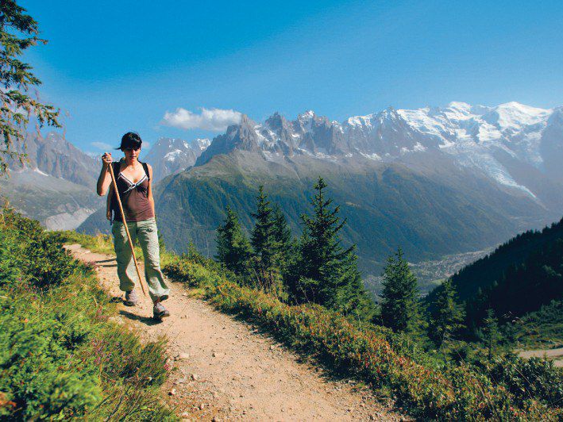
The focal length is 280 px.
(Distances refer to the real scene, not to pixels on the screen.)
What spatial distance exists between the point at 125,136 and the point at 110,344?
4.37 m

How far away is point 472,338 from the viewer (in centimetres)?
5778

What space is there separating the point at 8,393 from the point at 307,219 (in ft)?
68.6

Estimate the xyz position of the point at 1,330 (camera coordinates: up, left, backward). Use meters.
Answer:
(-0.93, 2.18, -2.29)

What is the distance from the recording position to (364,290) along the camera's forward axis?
125 ft

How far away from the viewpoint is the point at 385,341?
5.99 meters

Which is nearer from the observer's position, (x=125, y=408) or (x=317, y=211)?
(x=125, y=408)

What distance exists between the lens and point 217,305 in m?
8.10

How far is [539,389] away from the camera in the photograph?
4605mm

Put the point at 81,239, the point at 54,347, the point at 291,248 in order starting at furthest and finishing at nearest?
the point at 291,248, the point at 81,239, the point at 54,347

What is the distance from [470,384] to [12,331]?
20.0 feet

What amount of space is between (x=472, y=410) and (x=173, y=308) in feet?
22.6

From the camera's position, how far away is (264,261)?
35.0m

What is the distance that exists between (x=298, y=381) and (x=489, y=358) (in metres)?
4.66

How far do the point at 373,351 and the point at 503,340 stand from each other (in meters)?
40.3

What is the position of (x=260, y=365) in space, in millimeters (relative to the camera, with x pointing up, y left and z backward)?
(-2990, 382, -5404)

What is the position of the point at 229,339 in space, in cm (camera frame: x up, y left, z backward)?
(-291, 116, -632)

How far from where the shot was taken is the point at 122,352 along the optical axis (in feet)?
14.2

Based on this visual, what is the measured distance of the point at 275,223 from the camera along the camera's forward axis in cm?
3606

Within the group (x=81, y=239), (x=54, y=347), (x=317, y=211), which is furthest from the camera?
(x=317, y=211)

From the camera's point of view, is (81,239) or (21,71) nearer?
(21,71)

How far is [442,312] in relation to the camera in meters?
40.1
